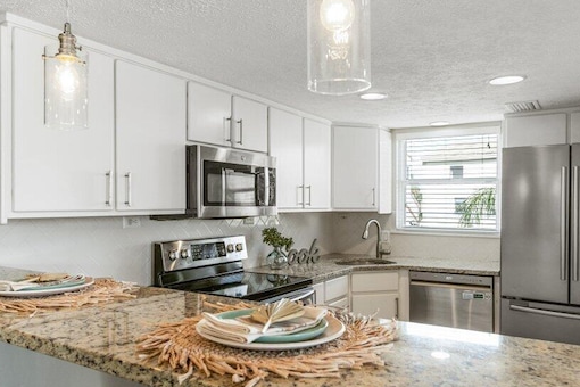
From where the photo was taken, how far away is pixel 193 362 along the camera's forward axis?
850 mm

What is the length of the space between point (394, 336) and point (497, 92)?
255 cm

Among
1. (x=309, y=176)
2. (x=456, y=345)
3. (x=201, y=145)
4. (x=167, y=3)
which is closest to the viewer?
(x=456, y=345)

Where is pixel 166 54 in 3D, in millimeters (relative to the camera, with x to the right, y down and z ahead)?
(-619, -698, 2365)

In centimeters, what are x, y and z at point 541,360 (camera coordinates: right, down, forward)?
(49, 32, 89)

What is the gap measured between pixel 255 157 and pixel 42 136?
1.41m

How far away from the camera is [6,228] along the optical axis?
2191mm

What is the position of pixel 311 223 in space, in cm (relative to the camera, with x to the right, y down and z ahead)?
(21, 30, 457)

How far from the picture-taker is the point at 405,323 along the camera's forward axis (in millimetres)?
1177

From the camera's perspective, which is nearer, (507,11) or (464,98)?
(507,11)

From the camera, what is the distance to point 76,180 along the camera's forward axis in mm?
2097

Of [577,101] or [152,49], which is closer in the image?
[152,49]

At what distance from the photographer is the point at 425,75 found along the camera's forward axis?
2.68m

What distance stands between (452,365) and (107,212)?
1822 millimetres

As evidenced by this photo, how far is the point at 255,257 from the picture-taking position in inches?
149

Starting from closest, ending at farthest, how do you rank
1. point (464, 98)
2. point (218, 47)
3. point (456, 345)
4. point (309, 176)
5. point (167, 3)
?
1. point (456, 345)
2. point (167, 3)
3. point (218, 47)
4. point (464, 98)
5. point (309, 176)

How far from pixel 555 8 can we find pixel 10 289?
83.8 inches

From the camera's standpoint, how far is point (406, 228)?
4688mm

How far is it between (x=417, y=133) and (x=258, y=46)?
2757mm

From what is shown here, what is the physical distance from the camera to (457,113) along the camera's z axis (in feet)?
12.4

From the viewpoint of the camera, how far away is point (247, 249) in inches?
146

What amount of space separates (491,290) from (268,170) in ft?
6.52
